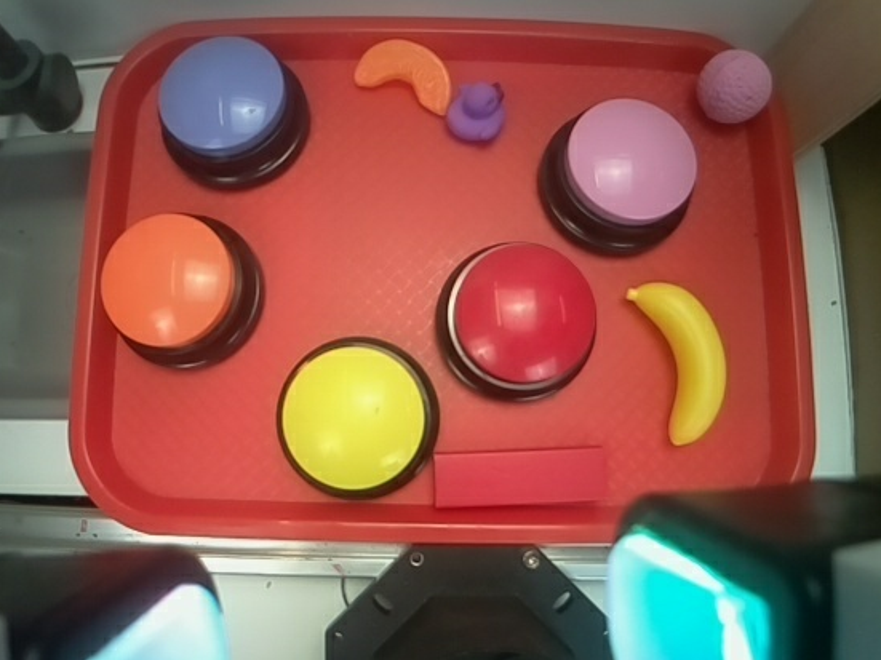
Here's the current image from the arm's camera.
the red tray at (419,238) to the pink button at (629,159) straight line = 119 millimeters
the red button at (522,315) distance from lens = 265 millimeters
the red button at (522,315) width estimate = 79 millimeters
